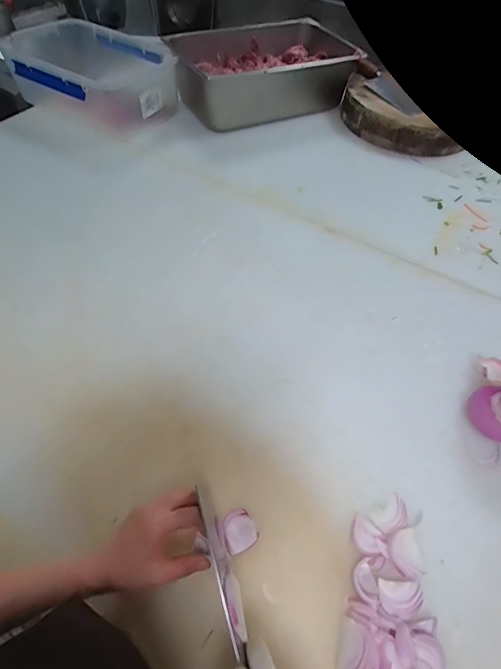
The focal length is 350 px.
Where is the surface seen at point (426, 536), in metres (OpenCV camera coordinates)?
(0.228, 0.261, 0.448)

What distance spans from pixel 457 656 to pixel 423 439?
24.3 cm

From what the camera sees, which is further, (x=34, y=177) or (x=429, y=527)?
(x=34, y=177)

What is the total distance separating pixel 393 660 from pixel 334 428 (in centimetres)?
25.8

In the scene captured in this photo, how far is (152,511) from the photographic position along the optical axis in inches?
14.87

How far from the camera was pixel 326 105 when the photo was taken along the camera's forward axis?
3.545ft

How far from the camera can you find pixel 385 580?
0.415 meters

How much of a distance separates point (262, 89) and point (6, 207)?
77.7cm

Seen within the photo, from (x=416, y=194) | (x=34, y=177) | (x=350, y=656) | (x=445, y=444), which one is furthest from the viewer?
(x=34, y=177)

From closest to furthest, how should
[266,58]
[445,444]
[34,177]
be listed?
[445,444] → [34,177] → [266,58]

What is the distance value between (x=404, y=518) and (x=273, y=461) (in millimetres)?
186

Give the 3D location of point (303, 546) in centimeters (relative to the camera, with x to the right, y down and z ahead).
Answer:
(6.8, 27.2, 44.6)

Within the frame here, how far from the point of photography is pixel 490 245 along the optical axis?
2.520ft

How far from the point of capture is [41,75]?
2.928ft

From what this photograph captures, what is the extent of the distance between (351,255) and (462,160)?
1.842 feet

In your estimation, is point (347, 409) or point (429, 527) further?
point (347, 409)

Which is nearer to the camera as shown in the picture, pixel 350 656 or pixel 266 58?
pixel 350 656

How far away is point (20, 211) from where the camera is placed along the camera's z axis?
100.1cm

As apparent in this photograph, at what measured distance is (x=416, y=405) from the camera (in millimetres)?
543

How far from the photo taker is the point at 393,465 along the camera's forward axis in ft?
1.622

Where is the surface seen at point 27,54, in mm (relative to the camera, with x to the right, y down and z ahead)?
(-654, -820, 1014)

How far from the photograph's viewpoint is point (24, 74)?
0.884 m

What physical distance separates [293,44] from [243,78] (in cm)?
35.9
